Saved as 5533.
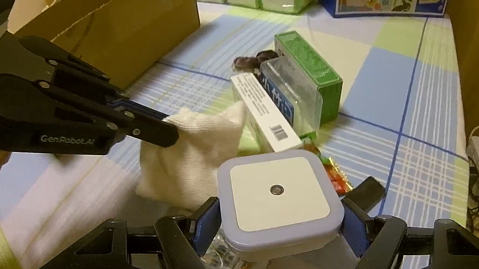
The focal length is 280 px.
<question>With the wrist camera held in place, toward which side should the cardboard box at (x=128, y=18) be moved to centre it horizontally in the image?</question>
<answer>Right</answer>
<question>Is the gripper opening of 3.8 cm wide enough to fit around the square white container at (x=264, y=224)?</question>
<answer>No</answer>
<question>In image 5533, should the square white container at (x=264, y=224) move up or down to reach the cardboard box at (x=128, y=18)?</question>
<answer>Up</answer>
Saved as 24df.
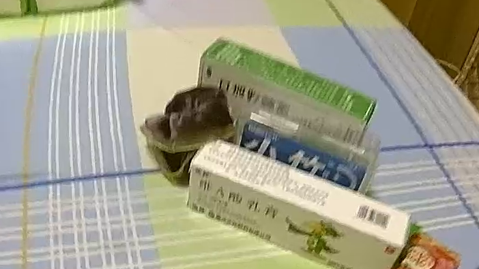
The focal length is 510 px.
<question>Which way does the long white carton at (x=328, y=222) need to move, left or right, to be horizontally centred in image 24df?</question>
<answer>Left</answer>
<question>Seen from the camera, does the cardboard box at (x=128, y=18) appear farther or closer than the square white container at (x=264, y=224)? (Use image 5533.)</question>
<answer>Farther</answer>
